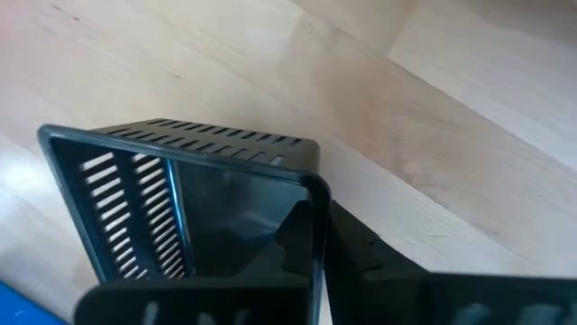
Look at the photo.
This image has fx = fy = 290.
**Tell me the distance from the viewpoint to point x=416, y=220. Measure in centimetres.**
approximately 14.8 centimetres

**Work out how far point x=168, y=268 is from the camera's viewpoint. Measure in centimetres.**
approximately 16.5 centimetres

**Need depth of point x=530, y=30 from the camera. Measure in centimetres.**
approximately 11.5 centimetres

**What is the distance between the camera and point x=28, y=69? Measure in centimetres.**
approximately 20.2 centimetres

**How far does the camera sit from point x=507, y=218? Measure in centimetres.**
approximately 13.6 centimetres

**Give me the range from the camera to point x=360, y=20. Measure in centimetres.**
approximately 13.1 centimetres

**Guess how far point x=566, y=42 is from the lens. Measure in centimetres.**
approximately 11.3 centimetres

